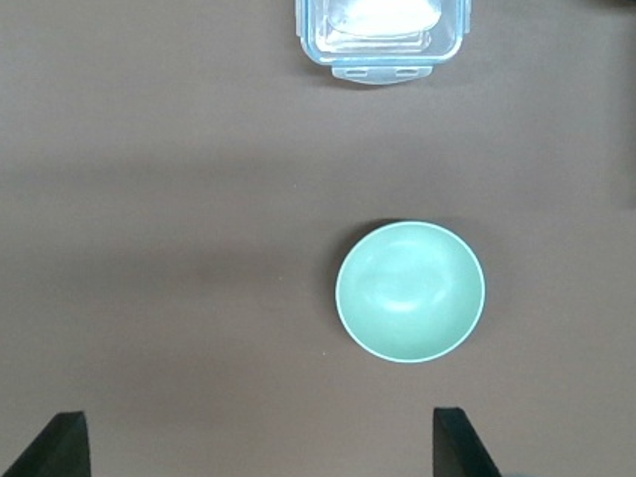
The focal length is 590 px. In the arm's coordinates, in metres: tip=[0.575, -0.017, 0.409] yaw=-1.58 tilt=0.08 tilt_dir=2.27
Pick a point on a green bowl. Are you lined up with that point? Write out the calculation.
Green bowl: at (411, 280)
Where the gripper would land: (310, 197)
Gap right in the image ≈ 0.100 m
Gap up in the image ≈ -0.082 m
Image right, in the arm's axes = (cos(yaw), sin(yaw)) = (cos(-1.58), sin(-1.58)) = (-0.009, -1.000)
Image up, in the arm's axes = (-sin(yaw), cos(yaw)) = (1.000, -0.009)
Move = gap right · image right + gap up · image up = 0.100 · (-0.009, -1.000) + (-0.082) · (1.000, -0.009) = (-0.083, -0.099) m
Goal = tip + move = (0.575, -0.017) + (-0.083, -0.099) = (0.492, -0.116) m
Distance to move = √((-0.083)² + (-0.099)²) = 0.129 m
Lined up (within 0.02 m)? 0.129 ≥ 0.02, so no
